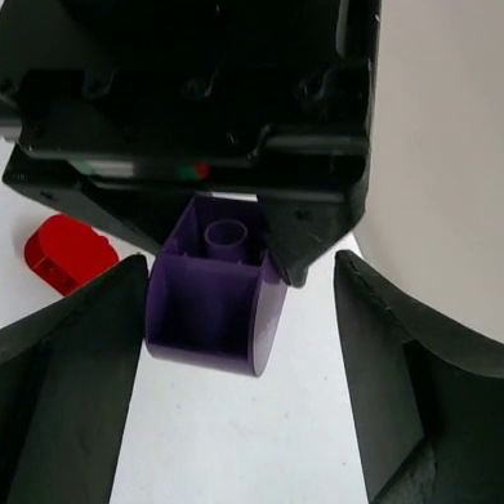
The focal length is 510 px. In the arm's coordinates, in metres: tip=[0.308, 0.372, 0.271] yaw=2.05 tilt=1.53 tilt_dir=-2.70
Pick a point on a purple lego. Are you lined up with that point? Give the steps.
Purple lego: at (218, 290)
Going straight down, the gripper lands at: (241, 264)
Offset right in the image ≈ -0.005 m
Offset up in the image ≈ -0.008 m
Image right, in the arm's axes = (cos(yaw), sin(yaw)) = (cos(2.05), sin(2.05)) = (-0.461, 0.887)
Image up, in the arm's axes = (-sin(yaw), cos(yaw)) = (-0.887, -0.461)
Move = offset right × image right + offset up × image up = -0.005 × (-0.461, 0.887) + (-0.008) × (-0.887, -0.461) = (0.009, -0.001) m
New position = tip + move = (0.308, 0.372) + (0.009, -0.001) = (0.317, 0.371) m
Length of the move = √(0.009² + (-0.001)²) = 0.009 m
Lined up (within 0.02 m)? 0.009 < 0.02, so yes
